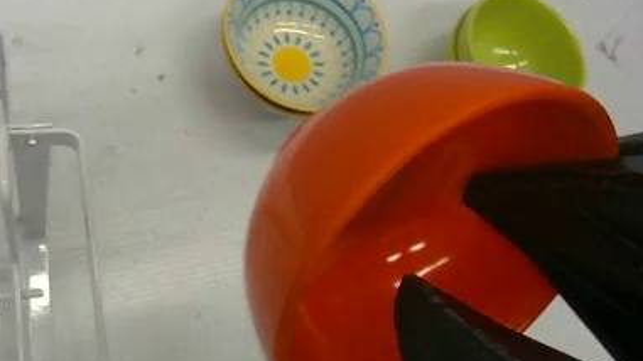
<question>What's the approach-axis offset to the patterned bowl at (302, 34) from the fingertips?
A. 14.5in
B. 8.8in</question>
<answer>A</answer>
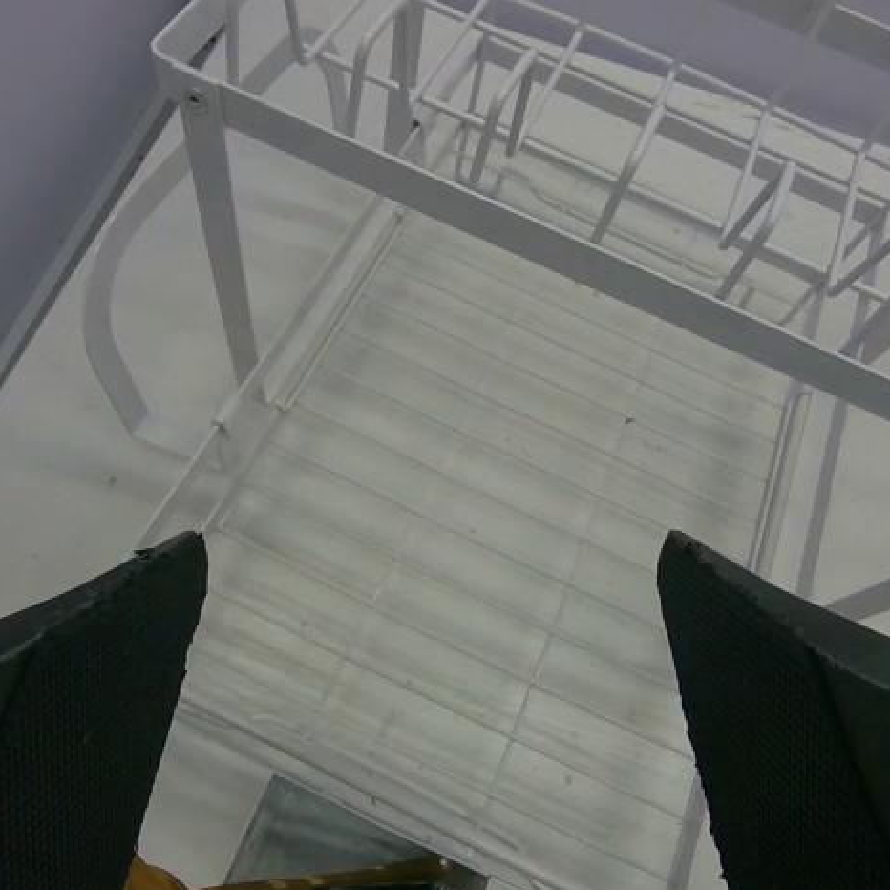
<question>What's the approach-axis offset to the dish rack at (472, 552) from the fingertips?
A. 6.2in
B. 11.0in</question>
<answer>A</answer>
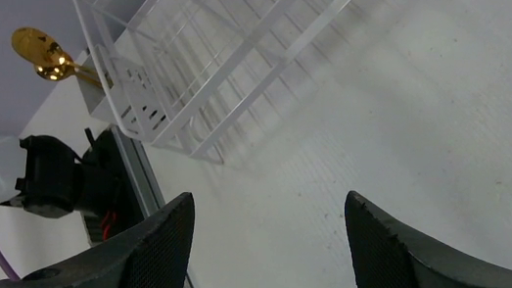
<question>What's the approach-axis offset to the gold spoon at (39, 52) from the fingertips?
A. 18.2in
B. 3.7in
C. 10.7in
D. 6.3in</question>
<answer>C</answer>
